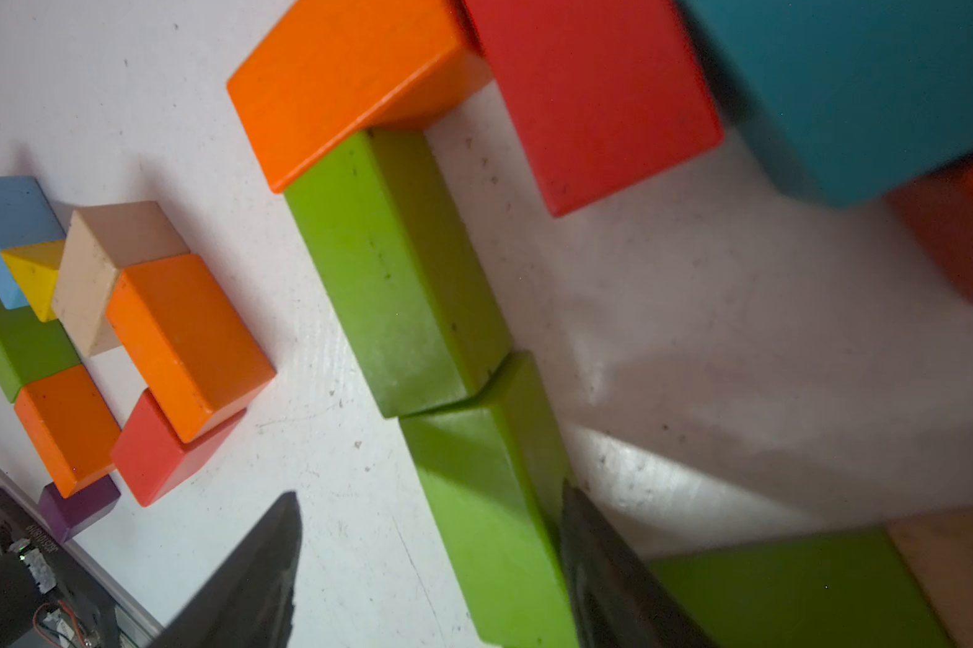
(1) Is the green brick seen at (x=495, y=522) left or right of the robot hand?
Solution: right
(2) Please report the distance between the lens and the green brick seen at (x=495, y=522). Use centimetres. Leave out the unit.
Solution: 10.2
